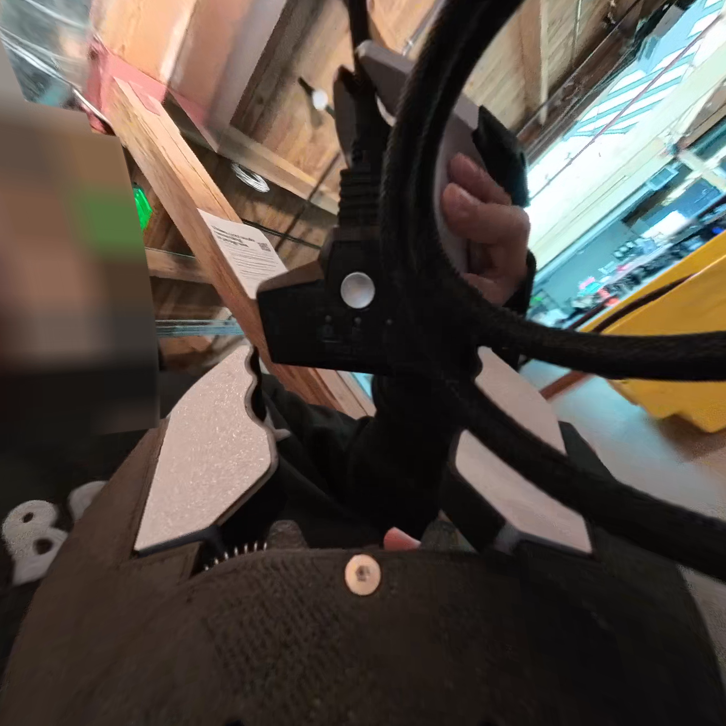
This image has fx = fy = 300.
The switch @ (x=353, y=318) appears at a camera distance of 5.2 inches.
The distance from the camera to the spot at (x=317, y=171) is 123.2 inches.
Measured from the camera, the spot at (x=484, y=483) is 2.7 inches away.
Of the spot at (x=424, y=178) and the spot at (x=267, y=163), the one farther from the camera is the spot at (x=267, y=163).
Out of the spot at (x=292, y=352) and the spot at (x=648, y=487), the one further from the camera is the spot at (x=648, y=487).
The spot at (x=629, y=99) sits 173.5 inches from the camera.
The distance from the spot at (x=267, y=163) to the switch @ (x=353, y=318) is 115.2 inches.
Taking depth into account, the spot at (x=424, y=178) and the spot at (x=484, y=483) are 3.3 inches apart.
